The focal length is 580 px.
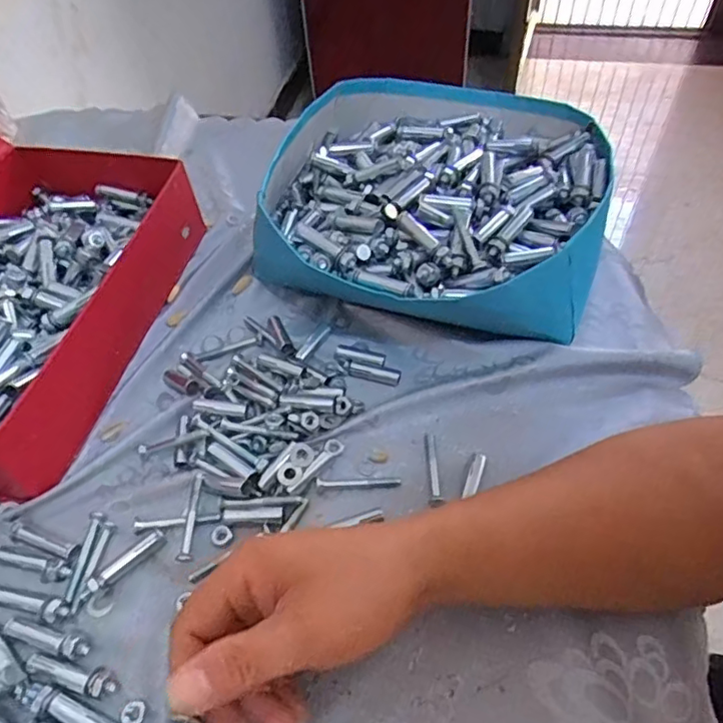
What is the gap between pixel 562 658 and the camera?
32.5 cm

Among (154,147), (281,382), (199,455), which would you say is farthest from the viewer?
(154,147)

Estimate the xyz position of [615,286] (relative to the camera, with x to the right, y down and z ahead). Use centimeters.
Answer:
(22.1, -6.5, 50.7)

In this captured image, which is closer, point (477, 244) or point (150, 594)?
point (150, 594)

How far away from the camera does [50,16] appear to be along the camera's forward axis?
3.152ft

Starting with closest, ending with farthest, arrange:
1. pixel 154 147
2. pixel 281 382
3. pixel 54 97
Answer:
pixel 281 382 → pixel 154 147 → pixel 54 97

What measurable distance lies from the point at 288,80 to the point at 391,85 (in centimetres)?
153.9

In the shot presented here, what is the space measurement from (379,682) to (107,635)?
16.3cm

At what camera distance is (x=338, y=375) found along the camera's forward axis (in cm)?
45.5

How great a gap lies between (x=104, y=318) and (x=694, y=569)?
0.42 metres

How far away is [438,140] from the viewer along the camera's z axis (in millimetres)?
533

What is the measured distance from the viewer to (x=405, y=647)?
331 mm

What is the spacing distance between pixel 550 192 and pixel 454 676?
0.34m

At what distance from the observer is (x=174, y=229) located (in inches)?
20.13

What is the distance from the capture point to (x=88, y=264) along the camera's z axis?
455 millimetres

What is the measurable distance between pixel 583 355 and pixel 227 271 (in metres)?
0.31

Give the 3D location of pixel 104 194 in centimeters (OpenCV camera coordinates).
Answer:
(-24.3, -15.8, 55.0)

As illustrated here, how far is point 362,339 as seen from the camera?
0.48 metres

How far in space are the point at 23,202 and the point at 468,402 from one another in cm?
46.3

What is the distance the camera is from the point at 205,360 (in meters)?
0.47

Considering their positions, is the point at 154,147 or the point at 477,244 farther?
the point at 154,147

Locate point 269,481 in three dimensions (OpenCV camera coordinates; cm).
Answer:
(-6.2, 8.1, 39.2)

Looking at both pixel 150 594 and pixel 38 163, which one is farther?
pixel 38 163
